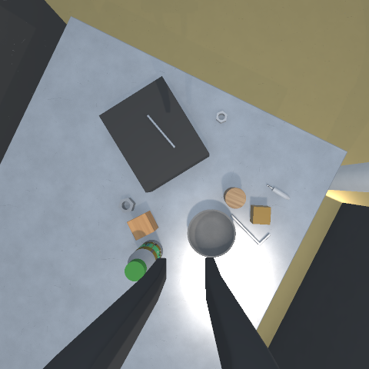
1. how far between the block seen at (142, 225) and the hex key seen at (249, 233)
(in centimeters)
19.8 cm
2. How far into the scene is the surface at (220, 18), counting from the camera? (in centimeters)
103.6 cm
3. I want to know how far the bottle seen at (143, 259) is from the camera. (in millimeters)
375 mm
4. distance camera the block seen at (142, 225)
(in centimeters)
42.8 cm
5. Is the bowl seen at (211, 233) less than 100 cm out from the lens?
yes
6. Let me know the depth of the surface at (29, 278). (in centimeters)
49.3 cm
